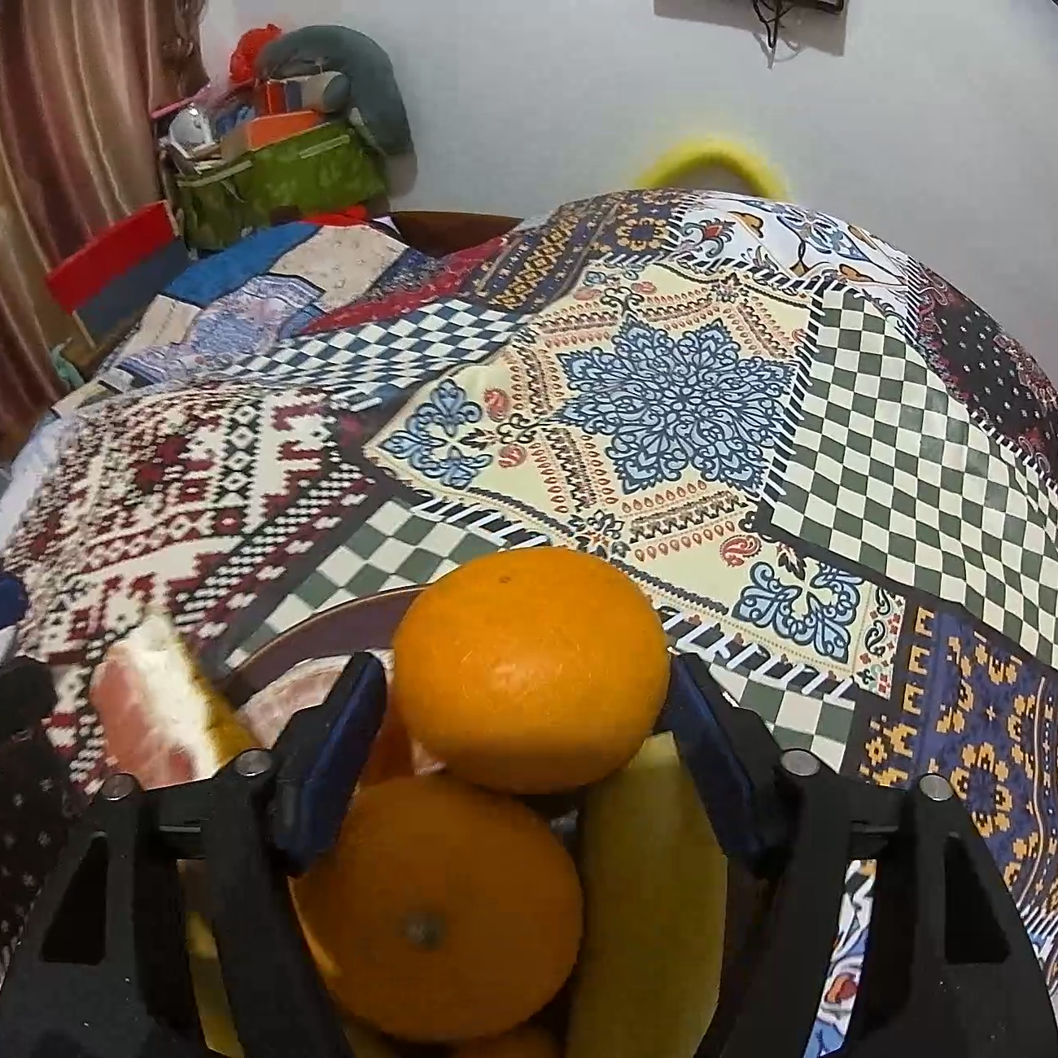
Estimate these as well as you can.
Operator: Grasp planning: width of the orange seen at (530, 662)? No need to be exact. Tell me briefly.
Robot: 2 inches, roughly.
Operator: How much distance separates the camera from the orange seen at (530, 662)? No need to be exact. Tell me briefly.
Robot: Looks like 4 inches.
